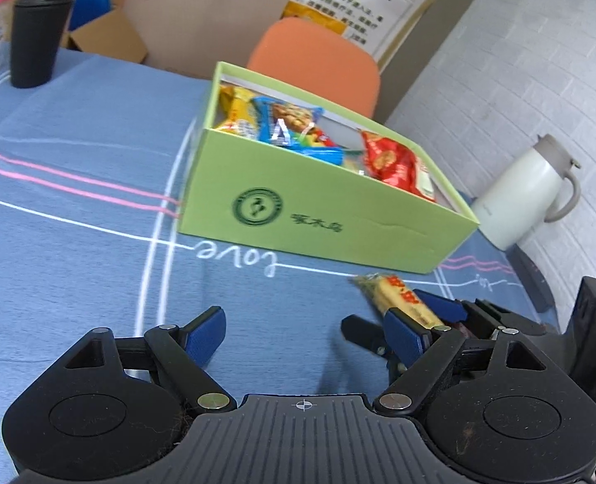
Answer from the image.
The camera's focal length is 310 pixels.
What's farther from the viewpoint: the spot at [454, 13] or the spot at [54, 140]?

The spot at [454, 13].

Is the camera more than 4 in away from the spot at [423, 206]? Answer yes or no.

Yes.

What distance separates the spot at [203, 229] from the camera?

8.9 in.

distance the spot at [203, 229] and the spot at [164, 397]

6.9 in.

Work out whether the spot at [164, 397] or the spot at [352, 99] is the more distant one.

The spot at [352, 99].

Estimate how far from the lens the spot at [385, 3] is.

31.6 in.

